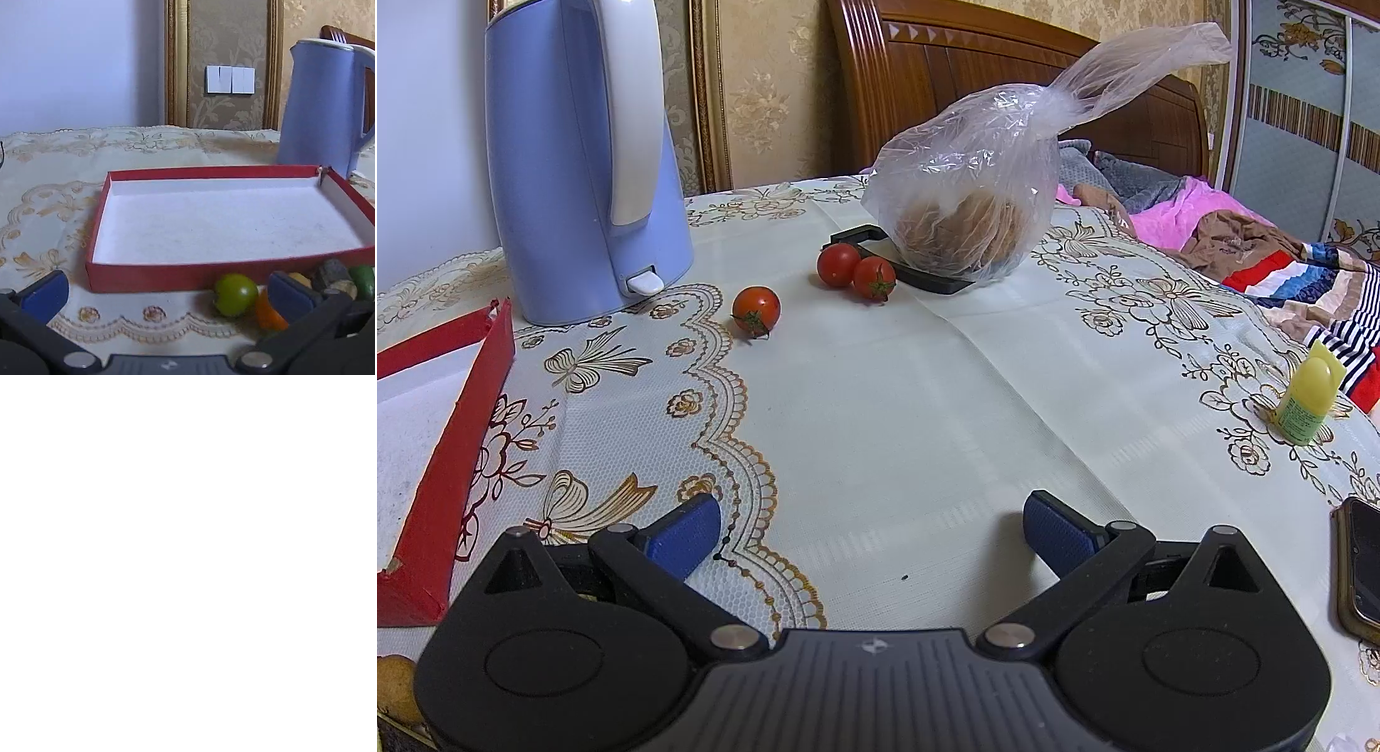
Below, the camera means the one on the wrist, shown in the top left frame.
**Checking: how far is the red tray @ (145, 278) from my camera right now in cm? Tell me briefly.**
Looks like 23.6 cm.

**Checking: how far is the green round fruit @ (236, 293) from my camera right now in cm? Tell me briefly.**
Looks like 21.3 cm.

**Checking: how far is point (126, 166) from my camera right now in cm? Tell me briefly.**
Looks like 49.4 cm.

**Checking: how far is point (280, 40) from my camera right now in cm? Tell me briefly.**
Looks like 92.0 cm.

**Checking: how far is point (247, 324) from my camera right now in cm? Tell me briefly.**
Looks like 21.5 cm.

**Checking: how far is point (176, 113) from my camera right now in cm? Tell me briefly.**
Looks like 92.8 cm.

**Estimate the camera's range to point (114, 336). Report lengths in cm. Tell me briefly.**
Approximately 20.0 cm.

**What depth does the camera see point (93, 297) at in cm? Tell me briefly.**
23.5 cm or so.

